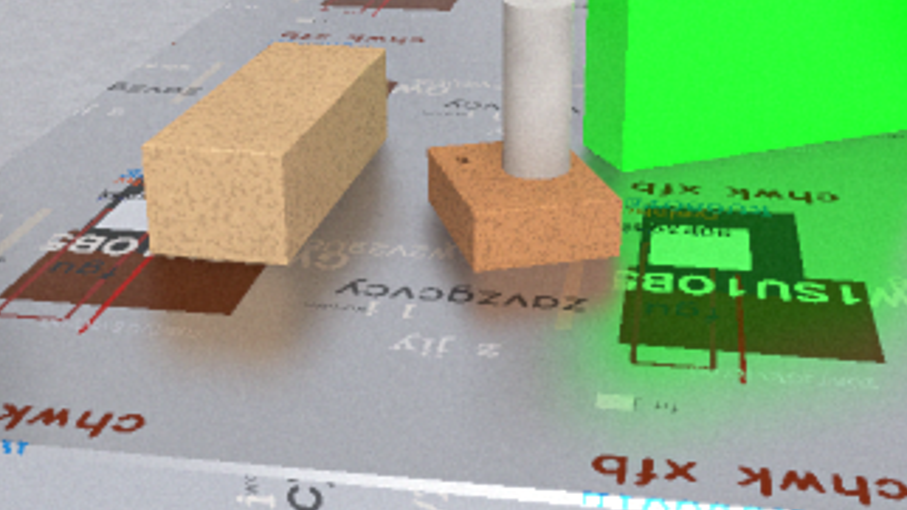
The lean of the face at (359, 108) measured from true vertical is 0°.
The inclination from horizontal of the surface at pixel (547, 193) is 2°.
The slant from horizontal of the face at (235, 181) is 90°.
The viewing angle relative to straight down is 66°.
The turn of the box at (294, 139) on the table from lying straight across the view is 78°.
